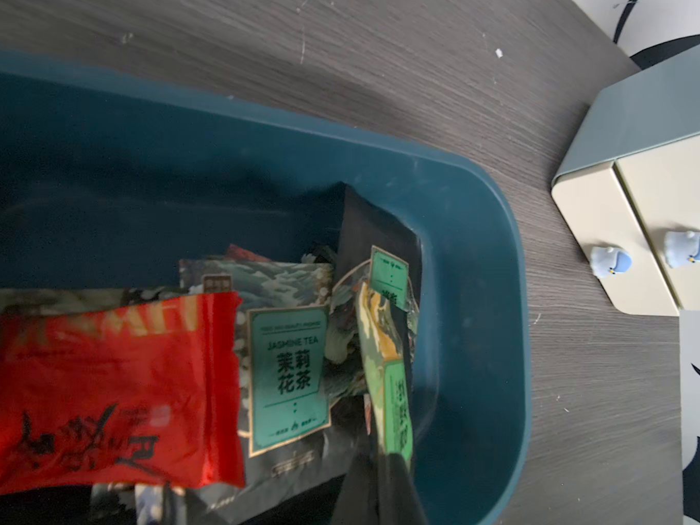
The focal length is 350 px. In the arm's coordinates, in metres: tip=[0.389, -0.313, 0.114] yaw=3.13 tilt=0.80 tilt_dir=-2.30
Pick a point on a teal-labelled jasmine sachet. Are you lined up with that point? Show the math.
Teal-labelled jasmine sachet: pixel (290, 378)
Where the gripper would land if lowered straight down: (295, 429)
Gap right in the image ≈ -0.003 m
Gap up in the image ≈ 0.020 m
Image right, in the arm's axes = (cos(yaw), sin(yaw)) = (cos(3.13), sin(3.13)) = (-1.000, 0.012)
Image up, in the arm's axes = (-sin(yaw), cos(yaw)) = (-0.012, -1.000)
Move = gap right × image right + gap up × image up = -0.003 × (-1.000, 0.012) + 0.020 × (-0.012, -1.000) = (0.003, -0.020) m
Goal = tip + move = (0.389, -0.313) + (0.003, -0.020) = (0.392, -0.333) m
Length of the move = √(0.003² + (-0.020)²) = 0.02022 m
Lined up (within 0.02 m)? 0.02022 ≥ 0.02, so no
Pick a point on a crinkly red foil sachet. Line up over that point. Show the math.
Crinkly red foil sachet: pixel (77, 394)
Where the gripper would land if lowered straight down: (295, 429)
Gap right in the image ≈ -0.069 m
Gap up in the image ≈ 0.020 m
Image right, in the arm's axes = (cos(yaw), sin(yaw)) = (cos(3.13), sin(3.13)) = (-1.000, 0.012)
Image up, in the arm's axes = (-sin(yaw), cos(yaw)) = (-0.012, -1.000)
Move = gap right × image right + gap up × image up = -0.069 × (-1.000, 0.012) + 0.020 × (-0.012, -1.000) = (0.069, -0.021) m
Goal = tip + move = (0.389, -0.313) + (0.069, -0.021) = (0.458, -0.334) m
Length of the move = √(0.069² + (-0.021)²) = 0.072 m
Lined up before moving (within 0.02 m)? 0.072 ≥ 0.02, so no
